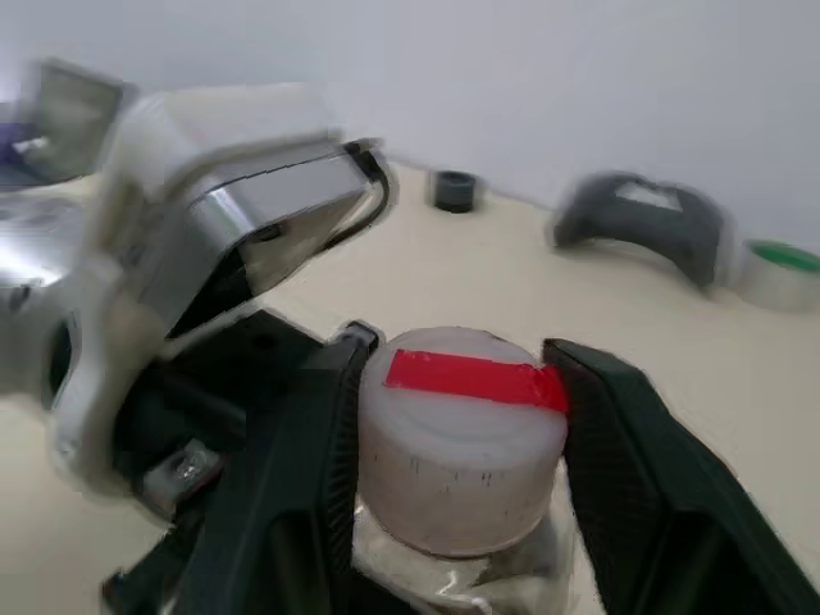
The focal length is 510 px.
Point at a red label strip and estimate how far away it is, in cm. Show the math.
Pixel: (505, 383)
Edge pixels: (391, 365), (563, 390)
Span in pixels = sqrt((563 - 391)**2 + (390 - 365)**2) = 174 px
True span ~ 3.1 cm
Distance from the camera = focal length * true span / span in pixels = 510 * 3.1 / 174 = 9.1 cm
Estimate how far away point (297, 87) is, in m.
0.10
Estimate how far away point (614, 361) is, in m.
0.08
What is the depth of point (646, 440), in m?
0.07
